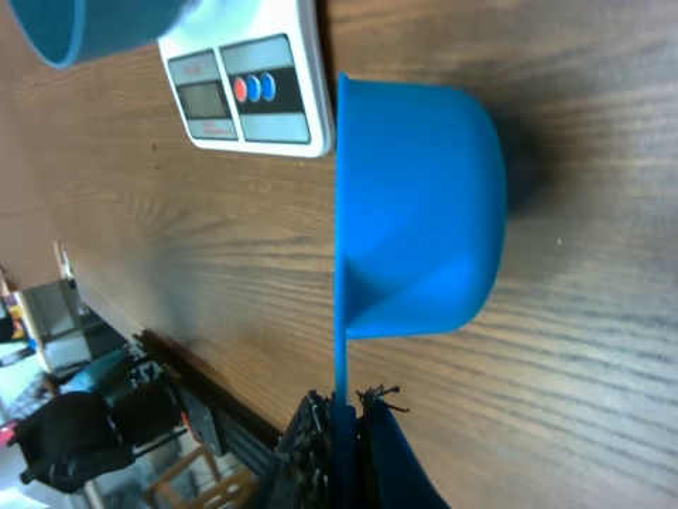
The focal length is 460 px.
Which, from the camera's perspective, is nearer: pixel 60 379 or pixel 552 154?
pixel 552 154

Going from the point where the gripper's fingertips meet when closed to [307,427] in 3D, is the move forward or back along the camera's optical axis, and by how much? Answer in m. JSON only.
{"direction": "back", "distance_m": 0.019}

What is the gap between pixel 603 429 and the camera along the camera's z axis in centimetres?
18.4

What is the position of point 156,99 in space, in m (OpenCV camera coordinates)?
(-0.159, -0.135, 0.403)

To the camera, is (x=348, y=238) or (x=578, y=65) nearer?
(x=348, y=238)

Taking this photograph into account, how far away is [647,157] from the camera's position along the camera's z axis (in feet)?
0.469

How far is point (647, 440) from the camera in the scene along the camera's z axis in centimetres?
17.2

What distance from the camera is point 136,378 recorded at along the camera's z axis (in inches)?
21.94

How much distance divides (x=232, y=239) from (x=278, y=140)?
0.138 m

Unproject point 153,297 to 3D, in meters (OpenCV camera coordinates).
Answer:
(-0.235, 0.054, 0.591)

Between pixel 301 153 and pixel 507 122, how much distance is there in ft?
0.380

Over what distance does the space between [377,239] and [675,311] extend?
115mm

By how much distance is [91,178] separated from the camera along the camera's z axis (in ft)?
2.076

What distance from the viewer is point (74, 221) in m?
0.789

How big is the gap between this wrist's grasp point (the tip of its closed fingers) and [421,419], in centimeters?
19.1

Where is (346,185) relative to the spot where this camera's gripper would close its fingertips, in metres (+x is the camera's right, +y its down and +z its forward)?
(-0.002, -0.051, 0.016)

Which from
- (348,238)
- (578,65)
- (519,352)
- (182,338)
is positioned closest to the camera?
(348,238)

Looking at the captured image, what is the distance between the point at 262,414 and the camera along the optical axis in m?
0.450

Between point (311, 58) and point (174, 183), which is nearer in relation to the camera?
point (311, 58)

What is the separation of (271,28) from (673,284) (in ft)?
0.674

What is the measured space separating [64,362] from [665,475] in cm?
470.1

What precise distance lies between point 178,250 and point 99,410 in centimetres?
18.4

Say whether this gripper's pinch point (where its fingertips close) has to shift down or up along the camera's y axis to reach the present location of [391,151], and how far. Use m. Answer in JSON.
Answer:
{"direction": "up", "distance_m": 0.060}

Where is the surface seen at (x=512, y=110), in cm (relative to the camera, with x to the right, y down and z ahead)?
(6.6, -5.5, 17.2)

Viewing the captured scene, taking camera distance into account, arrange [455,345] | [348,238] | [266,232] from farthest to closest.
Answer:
[266,232] → [455,345] → [348,238]

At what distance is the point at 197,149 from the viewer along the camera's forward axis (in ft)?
1.223

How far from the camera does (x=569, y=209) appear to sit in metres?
0.167
